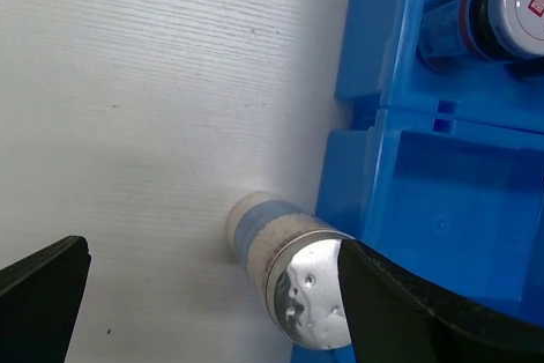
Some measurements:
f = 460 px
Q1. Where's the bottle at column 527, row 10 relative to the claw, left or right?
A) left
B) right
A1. B

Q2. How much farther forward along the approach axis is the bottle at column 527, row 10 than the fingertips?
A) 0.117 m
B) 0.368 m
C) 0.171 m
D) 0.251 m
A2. C

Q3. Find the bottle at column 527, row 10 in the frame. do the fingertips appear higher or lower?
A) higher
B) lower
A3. B

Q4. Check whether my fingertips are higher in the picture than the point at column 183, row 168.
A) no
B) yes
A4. A

